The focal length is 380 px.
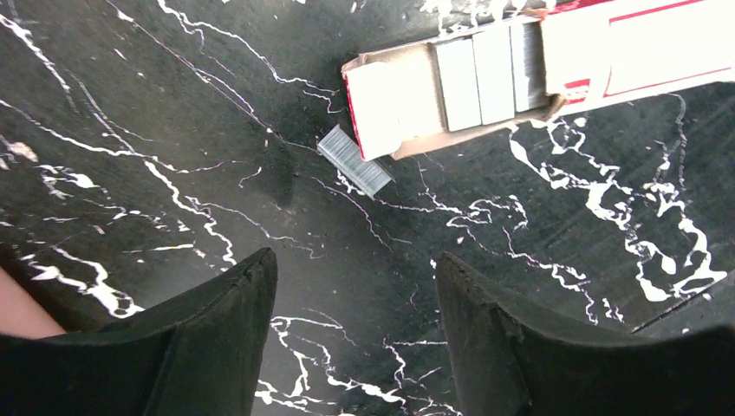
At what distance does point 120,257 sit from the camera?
0.172m

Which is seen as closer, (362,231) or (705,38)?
(705,38)

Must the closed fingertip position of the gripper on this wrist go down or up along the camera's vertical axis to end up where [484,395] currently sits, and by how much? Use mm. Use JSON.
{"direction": "down", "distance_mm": 28}

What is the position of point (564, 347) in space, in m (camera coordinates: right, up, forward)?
(0.031, -0.020, 0.056)

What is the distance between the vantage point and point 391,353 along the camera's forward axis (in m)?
0.220

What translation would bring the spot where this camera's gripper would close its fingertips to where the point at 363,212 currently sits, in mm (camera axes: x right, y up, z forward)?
(4, 17, 20)

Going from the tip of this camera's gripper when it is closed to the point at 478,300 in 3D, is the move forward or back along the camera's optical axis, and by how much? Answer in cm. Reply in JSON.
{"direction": "back", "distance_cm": 5.4}

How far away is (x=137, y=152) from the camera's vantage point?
0.147 m

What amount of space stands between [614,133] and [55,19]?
214mm

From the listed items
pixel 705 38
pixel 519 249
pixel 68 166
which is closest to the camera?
pixel 705 38

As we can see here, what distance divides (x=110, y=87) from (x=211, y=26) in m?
0.044

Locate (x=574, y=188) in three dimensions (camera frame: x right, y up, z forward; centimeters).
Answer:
(9.8, 1.1, 17.1)

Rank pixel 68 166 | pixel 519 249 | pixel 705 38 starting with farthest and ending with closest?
pixel 519 249, pixel 68 166, pixel 705 38

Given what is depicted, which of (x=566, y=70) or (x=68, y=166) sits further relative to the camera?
(x=68, y=166)

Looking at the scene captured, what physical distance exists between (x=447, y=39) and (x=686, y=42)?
0.246 ft

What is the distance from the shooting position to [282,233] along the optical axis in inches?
6.78

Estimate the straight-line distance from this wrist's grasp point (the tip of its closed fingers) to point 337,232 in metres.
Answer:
0.027

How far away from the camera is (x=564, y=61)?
0.396ft

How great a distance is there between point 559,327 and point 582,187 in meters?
0.121

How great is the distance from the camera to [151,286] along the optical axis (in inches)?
7.17

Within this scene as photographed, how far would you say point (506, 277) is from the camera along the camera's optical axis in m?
0.197

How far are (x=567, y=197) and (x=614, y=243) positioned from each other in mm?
44

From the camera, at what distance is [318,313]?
200mm

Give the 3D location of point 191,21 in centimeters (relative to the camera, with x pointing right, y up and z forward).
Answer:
(-5.7, 6.4, 12.6)

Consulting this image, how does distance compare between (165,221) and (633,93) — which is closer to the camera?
(633,93)

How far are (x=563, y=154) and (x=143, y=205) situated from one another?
7.20 inches

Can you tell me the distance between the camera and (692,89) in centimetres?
15.1
